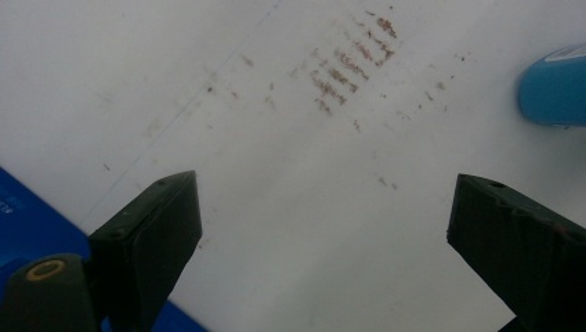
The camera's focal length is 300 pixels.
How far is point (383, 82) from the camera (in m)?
0.205
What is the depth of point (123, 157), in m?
0.214
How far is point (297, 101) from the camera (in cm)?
20.7
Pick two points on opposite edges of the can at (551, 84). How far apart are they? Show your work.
Actual size ≈ 4.6 cm
Edge pixels: (551, 53), (551, 125)
Apparent size = 125 - 53 = 72 px
